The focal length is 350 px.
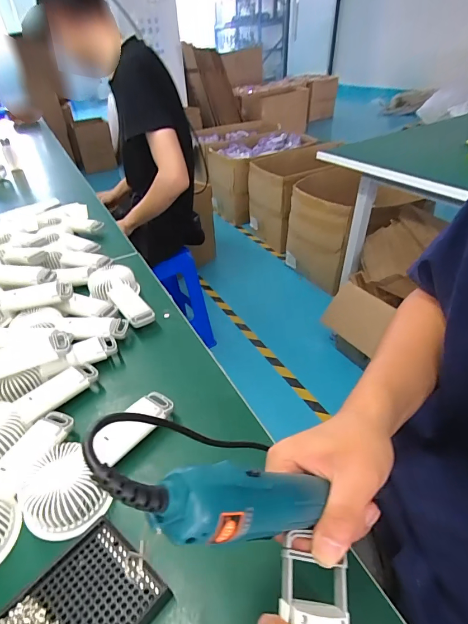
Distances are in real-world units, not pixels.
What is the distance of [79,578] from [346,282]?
4.336ft

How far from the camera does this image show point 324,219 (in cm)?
170.4

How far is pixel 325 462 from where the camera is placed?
0.23 metres

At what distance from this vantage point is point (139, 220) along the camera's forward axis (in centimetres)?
112.6

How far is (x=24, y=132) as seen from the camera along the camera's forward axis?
205.1 cm

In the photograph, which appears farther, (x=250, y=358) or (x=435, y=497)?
(x=250, y=358)

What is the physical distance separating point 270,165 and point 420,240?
4.518 feet

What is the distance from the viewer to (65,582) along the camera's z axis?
24.8cm

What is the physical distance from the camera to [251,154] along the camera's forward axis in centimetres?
259.9

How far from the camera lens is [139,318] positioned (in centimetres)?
52.9

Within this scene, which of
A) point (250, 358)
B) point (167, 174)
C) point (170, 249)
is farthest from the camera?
point (250, 358)

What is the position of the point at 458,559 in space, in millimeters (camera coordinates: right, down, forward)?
(207, 232, 313)

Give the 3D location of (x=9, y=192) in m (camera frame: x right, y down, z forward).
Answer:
(-0.789, -0.403, 1.238)

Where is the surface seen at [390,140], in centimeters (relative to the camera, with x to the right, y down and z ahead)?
(52.5, -56.4, 137.9)

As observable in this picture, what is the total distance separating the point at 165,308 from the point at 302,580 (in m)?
0.45

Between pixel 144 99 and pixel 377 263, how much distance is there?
88.9cm

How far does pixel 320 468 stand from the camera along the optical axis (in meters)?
0.23

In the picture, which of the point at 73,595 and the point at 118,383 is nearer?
the point at 73,595

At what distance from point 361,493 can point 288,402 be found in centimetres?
133.7

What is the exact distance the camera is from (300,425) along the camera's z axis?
1451mm

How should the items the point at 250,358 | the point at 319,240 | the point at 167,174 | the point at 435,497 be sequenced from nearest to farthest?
the point at 435,497 → the point at 167,174 → the point at 250,358 → the point at 319,240

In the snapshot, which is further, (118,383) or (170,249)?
(170,249)

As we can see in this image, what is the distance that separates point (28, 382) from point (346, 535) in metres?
0.41
